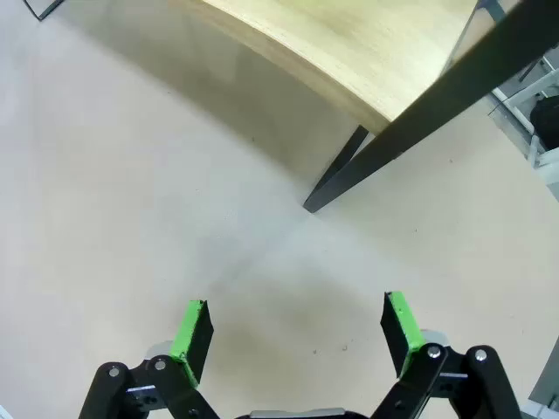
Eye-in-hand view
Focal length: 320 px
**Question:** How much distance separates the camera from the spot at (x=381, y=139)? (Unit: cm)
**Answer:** approximately 11.0 cm

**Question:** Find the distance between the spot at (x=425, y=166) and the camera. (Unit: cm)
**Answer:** approximately 27.6 cm

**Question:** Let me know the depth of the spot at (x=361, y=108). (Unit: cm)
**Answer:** approximately 10.6 cm

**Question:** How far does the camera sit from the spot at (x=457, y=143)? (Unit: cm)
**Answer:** approximately 28.5 cm

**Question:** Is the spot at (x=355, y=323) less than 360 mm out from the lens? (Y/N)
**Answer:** Y

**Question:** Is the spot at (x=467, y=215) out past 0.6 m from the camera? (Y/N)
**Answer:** N

